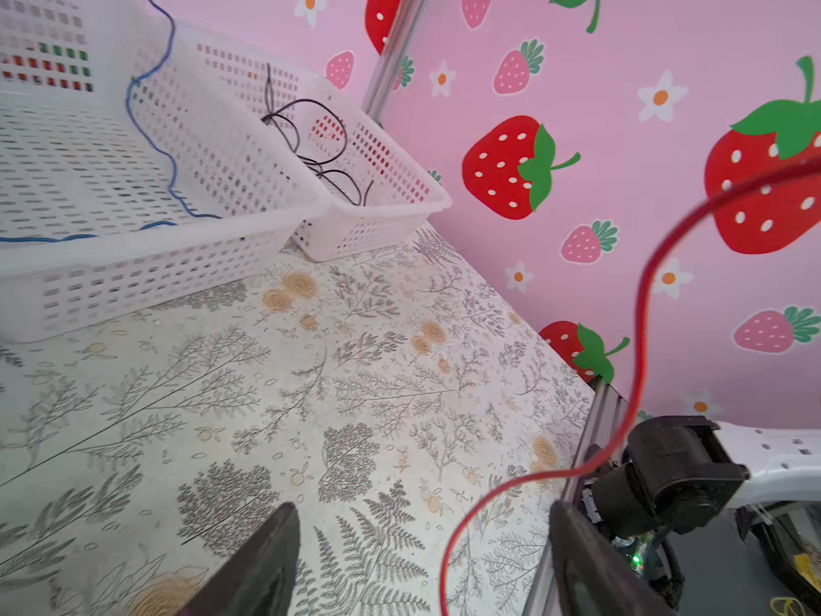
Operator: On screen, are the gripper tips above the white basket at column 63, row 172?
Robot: no
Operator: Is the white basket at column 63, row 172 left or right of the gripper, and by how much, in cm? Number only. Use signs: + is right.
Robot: -33.2
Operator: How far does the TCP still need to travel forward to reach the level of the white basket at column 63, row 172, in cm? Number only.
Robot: 28.7
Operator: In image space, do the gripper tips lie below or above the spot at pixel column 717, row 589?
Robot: above
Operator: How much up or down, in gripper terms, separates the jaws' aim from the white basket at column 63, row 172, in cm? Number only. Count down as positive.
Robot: -6.3
